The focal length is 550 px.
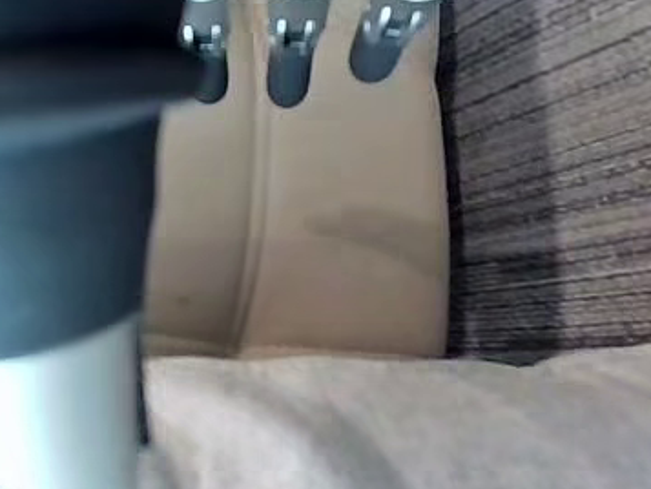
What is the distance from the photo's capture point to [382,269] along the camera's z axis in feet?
1.26

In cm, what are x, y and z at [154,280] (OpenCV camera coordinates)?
(-9.8, 2.1, 30.6)

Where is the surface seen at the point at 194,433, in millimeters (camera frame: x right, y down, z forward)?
(-31, 45, 130)

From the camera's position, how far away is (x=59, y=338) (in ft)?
0.19

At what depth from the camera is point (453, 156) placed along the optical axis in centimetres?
44.7

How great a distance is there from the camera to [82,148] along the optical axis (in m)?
0.05

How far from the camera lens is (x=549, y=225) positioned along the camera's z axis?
0.39 meters

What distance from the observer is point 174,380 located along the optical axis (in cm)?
14.6

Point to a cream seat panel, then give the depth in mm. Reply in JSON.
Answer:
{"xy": [316, 228], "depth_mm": 364}

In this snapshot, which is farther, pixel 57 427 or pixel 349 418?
pixel 349 418

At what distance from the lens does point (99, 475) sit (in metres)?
0.07

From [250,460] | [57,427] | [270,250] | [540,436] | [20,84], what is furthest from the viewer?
[270,250]

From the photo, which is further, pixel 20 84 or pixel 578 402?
pixel 578 402

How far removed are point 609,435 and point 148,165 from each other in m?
0.15

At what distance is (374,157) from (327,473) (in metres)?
0.30

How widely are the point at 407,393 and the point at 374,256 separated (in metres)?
0.24

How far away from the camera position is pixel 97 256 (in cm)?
5.8

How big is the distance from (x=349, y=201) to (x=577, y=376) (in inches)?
8.45
